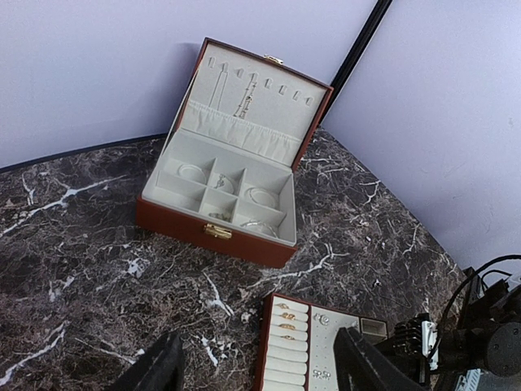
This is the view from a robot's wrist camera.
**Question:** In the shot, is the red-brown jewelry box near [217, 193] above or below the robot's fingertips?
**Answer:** above

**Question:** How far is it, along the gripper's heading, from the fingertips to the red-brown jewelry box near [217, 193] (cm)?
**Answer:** 34.0 cm

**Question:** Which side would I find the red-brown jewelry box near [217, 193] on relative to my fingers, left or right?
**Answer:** left

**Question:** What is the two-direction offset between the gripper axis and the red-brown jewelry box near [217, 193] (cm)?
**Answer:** left 6.1 cm and down 8.6 cm

